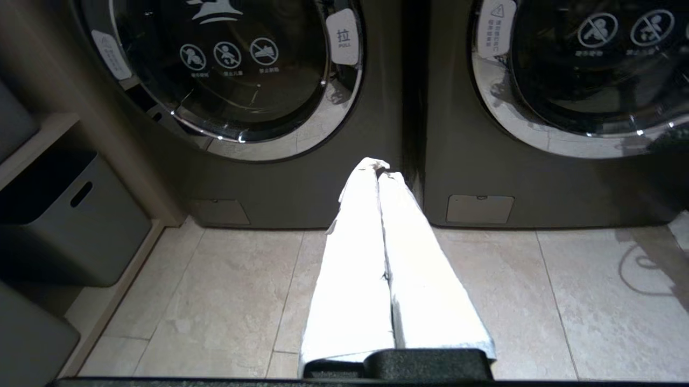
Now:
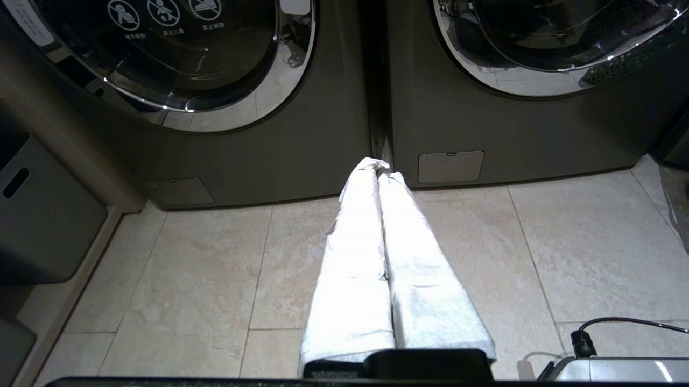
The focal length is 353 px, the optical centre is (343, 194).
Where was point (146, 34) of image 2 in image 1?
[209, 73]
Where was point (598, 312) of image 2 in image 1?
[625, 373]
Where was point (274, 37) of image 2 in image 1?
[323, 81]
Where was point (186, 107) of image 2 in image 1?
[239, 138]
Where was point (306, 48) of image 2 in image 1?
[351, 89]
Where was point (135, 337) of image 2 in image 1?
[167, 347]
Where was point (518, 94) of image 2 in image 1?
[551, 146]
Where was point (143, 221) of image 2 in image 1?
[182, 235]
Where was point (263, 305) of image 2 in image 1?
[288, 328]
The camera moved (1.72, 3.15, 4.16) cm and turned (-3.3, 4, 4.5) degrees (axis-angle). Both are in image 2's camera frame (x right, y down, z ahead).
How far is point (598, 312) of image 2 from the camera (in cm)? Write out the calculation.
Match in image 1: (625, 373)
Lens distortion: small
Without the rotation = (625, 373) rotated by (3.3, -4, -4.5) degrees = (592, 320)
Parallax in y = 320 - 312 = 8 px, too small to triangulate
Estimated depth ≈ 73.3 cm
